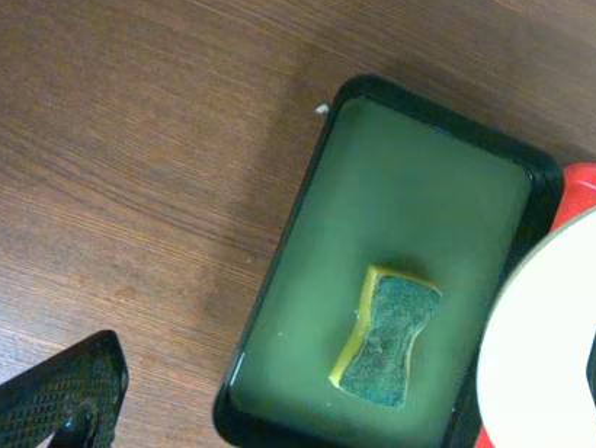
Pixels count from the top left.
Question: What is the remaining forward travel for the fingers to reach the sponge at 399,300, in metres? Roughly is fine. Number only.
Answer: 0.20

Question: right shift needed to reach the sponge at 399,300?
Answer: yes

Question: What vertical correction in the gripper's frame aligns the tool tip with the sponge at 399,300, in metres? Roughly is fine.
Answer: 0.15 down

